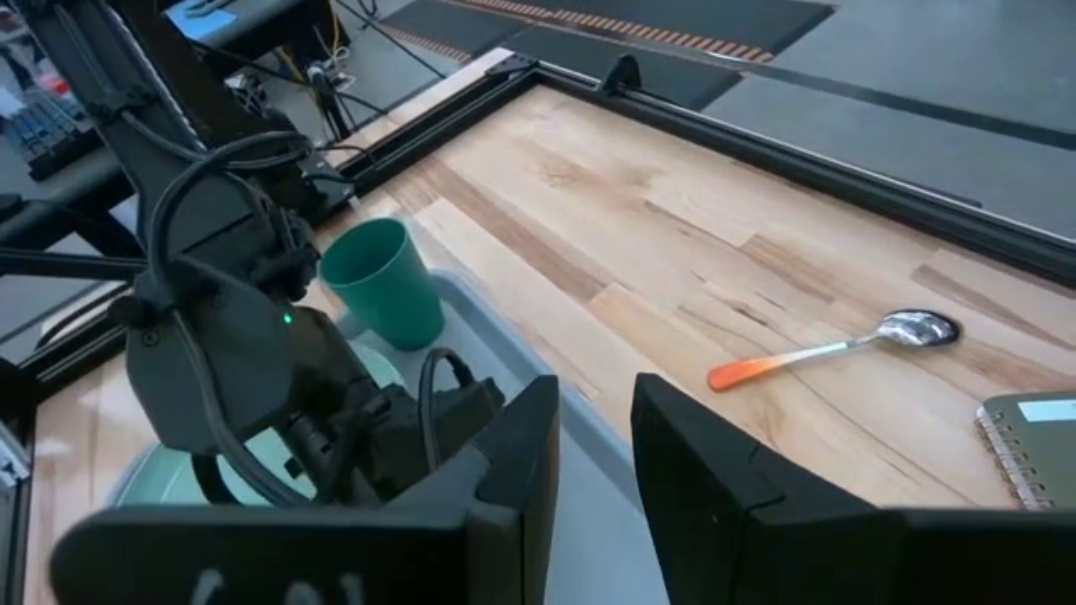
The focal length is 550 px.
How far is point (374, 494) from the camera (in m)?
0.27
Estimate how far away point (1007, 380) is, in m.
0.34
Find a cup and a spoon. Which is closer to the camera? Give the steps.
Cup: pixel (367, 249), depth ≈ 48.8 cm
Spoon: pixel (910, 326), depth ≈ 37.2 cm
Comparison: 37.2 < 48.8
Closer to the camera: spoon
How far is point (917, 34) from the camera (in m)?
2.36
